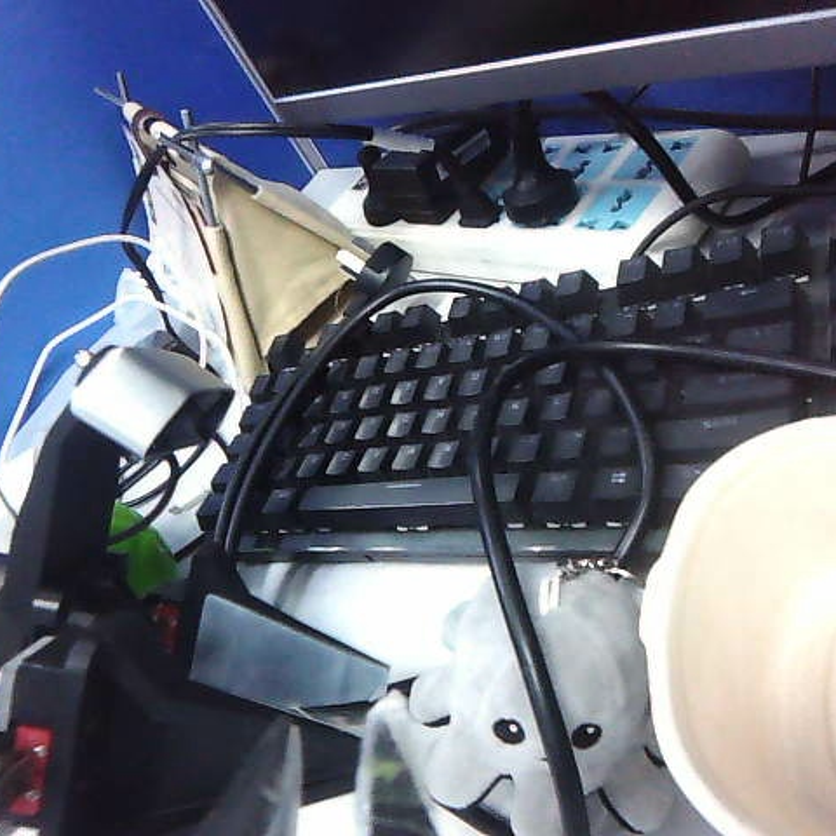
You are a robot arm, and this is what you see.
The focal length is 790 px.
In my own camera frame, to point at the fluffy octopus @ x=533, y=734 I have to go down.
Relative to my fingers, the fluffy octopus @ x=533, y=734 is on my right.
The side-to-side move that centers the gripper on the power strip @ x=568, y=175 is 89mm right.
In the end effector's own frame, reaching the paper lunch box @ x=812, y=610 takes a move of 123mm right, 84mm down and 104mm forward.
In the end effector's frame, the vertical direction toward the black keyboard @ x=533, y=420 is down.
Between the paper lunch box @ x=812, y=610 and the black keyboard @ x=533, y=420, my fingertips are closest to the paper lunch box.
